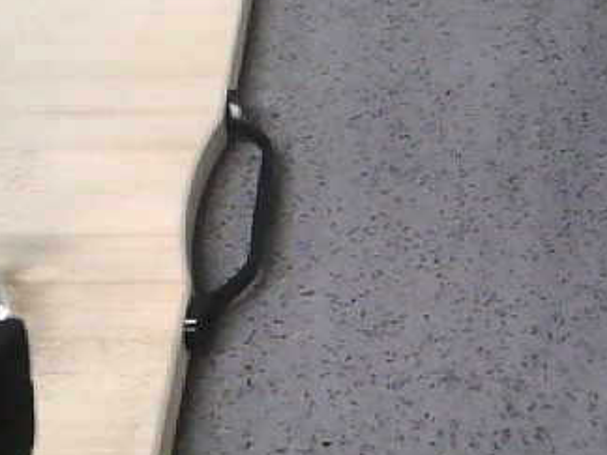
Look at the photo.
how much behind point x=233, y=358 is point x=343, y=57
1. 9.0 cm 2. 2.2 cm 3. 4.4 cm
1. 9.0 cm
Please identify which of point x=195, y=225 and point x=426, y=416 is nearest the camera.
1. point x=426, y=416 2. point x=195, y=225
1. point x=426, y=416
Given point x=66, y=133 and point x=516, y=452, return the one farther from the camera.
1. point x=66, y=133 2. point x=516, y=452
1. point x=66, y=133
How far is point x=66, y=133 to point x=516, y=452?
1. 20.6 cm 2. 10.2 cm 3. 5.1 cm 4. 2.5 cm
1. 20.6 cm
